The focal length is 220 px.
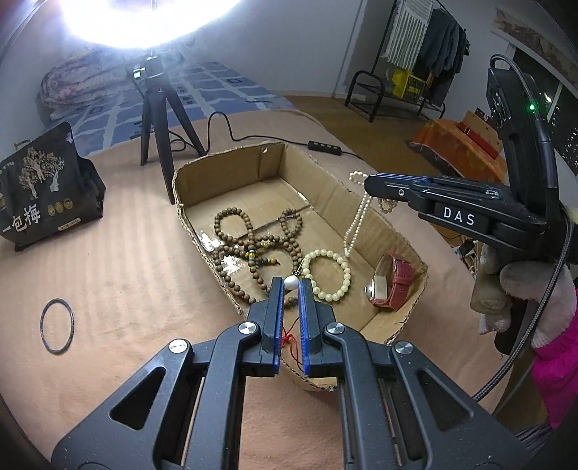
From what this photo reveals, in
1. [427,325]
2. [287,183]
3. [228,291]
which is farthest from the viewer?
[287,183]

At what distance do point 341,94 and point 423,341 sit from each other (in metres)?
2.233

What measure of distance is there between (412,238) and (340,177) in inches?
6.37

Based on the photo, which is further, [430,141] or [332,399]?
[430,141]

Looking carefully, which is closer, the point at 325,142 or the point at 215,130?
the point at 215,130

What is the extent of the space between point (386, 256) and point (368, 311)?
6.3cm

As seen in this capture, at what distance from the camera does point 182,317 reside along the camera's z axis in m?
0.185

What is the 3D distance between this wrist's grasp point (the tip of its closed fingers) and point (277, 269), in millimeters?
105

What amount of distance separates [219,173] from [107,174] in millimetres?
238

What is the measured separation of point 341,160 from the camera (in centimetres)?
42.2

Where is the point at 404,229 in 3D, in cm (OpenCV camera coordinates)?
(18.5, 0.3, 32.4)

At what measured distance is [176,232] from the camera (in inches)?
9.74

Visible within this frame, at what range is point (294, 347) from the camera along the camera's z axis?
180 mm

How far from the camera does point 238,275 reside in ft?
0.722

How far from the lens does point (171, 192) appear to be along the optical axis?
0.909ft

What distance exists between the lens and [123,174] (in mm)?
295

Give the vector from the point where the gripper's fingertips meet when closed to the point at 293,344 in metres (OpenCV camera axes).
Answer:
(0.004, 0.070, 0.051)

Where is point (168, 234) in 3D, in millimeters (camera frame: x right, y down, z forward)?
(-148, 8, 243)

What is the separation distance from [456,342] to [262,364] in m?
0.295

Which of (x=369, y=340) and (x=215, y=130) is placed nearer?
(x=369, y=340)

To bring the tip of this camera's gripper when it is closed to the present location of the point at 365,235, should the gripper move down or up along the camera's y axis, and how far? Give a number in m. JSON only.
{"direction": "up", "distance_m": 0.026}

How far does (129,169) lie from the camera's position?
1.003 ft

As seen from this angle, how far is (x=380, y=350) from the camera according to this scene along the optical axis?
6.7 centimetres

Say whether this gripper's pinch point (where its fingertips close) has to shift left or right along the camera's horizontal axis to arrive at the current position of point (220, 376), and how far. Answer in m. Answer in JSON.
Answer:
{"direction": "left", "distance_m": 0.020}

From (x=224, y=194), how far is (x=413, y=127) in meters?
2.254

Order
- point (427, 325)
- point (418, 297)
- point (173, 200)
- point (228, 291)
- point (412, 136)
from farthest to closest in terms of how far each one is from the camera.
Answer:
1. point (412, 136)
2. point (173, 200)
3. point (427, 325)
4. point (418, 297)
5. point (228, 291)

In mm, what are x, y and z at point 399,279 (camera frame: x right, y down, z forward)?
(101, 47, 183)
